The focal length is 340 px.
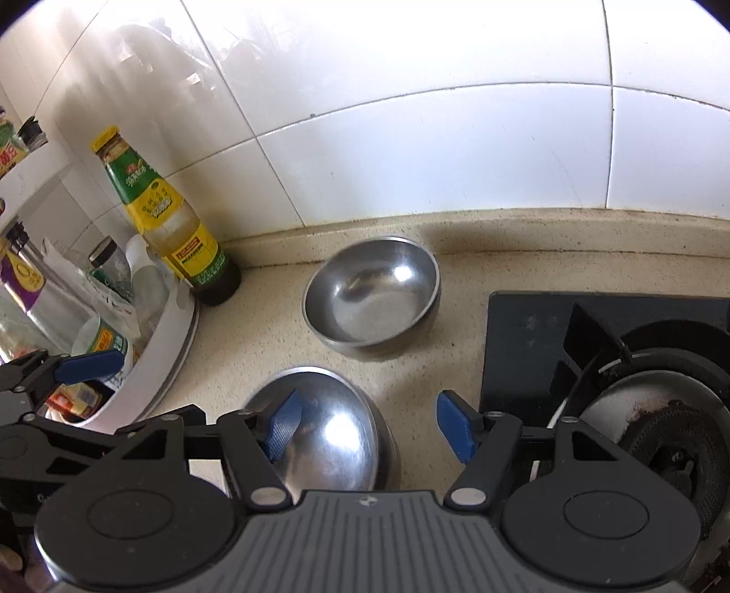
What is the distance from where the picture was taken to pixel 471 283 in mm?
307

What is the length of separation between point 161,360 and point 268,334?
13.7 centimetres

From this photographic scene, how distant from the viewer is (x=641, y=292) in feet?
0.764

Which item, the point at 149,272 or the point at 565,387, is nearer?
the point at 565,387

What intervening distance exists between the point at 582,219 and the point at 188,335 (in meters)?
0.458

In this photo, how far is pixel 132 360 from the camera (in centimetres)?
31.3

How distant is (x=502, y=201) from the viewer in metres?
0.287

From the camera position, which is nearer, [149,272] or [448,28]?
[448,28]

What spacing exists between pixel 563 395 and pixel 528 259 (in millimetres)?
145

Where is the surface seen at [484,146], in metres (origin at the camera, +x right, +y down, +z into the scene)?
(0.100, -0.144, 0.251)

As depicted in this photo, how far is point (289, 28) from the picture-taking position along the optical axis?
197 mm

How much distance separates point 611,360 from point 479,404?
0.328 ft

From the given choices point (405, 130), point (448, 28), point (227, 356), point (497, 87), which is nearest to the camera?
point (448, 28)

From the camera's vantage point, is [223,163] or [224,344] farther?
[224,344]

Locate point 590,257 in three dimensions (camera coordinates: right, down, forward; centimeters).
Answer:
(21.6, -5.7, 27.5)

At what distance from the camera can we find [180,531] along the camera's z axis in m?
0.042

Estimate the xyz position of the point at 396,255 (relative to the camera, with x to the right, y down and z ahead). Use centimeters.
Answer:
(2.5, -5.2, 28.9)

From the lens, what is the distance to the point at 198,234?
1.180ft

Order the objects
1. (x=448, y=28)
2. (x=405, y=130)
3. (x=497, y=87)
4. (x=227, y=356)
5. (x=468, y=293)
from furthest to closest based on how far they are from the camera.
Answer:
(x=227, y=356) → (x=468, y=293) → (x=405, y=130) → (x=497, y=87) → (x=448, y=28)

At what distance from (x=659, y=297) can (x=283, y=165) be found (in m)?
0.384

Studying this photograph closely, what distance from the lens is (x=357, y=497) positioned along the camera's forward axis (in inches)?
2.22

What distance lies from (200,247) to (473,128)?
32.0cm

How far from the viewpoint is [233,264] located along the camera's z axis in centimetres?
42.3
